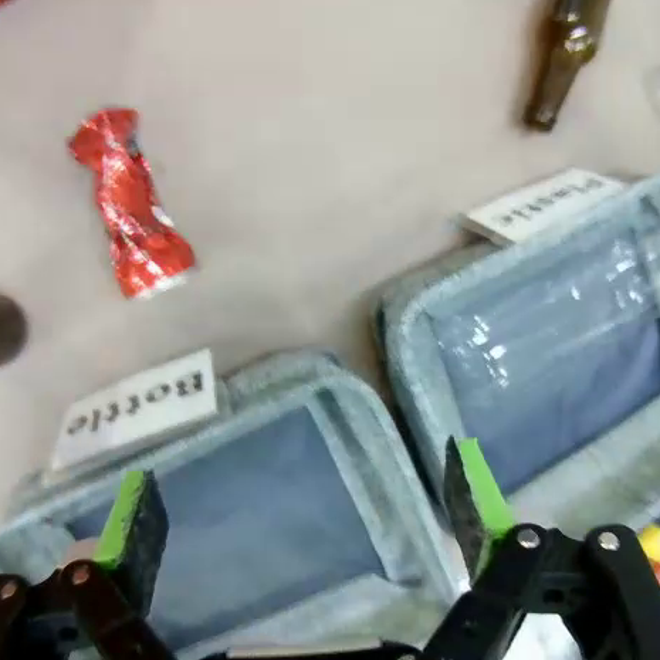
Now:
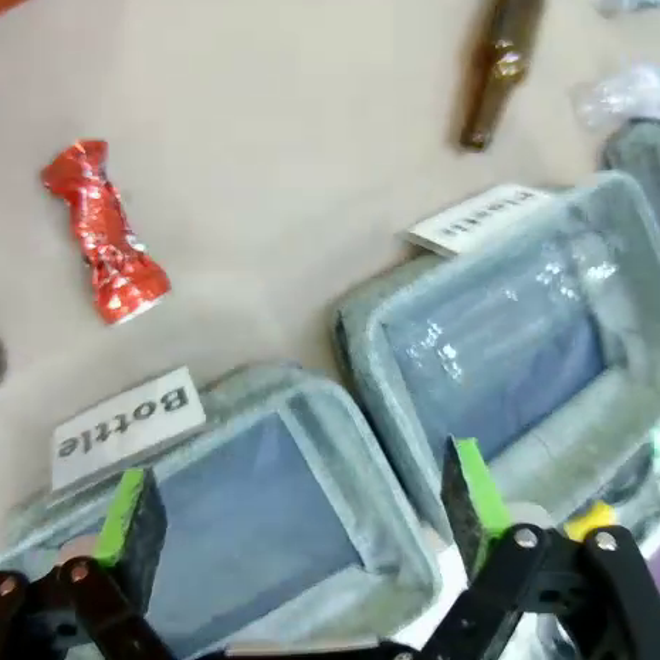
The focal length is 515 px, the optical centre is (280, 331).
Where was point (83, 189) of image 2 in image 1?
[106, 159]
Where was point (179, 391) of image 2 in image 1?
[196, 375]
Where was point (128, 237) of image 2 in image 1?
[154, 209]
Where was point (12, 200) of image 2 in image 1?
[38, 168]
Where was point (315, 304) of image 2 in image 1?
[355, 290]
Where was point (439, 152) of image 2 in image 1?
[501, 131]
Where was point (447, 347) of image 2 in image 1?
[498, 347]
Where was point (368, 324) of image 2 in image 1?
[403, 316]
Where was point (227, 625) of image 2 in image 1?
[237, 619]
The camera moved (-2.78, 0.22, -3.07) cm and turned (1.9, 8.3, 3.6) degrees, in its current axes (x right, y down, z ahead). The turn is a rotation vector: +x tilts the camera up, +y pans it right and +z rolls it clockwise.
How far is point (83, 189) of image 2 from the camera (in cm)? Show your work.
In image 1: (106, 159)
Lens distortion: too large to triangulate
Depth by eye ≈ 29.8 cm
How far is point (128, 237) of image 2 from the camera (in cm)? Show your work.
In image 1: (154, 209)
Lens distortion: small
Corrected for the turn = (154, 209) rotated by (-1.9, -8.3, -3.6) degrees = (65, 232)
Disparity in x = 65 - 128 = -63 px
Pixels from centre = 65 - 280 = -215 px
Depth = (focal length × move right - pixels from centre × move ahead) / disparity = (515 × (-2.78) - (-215) × (-3.07)) / (-63) = (-1431.7 - 660.05) / (-63) = -2091.75 / (-63) = 33.2 cm
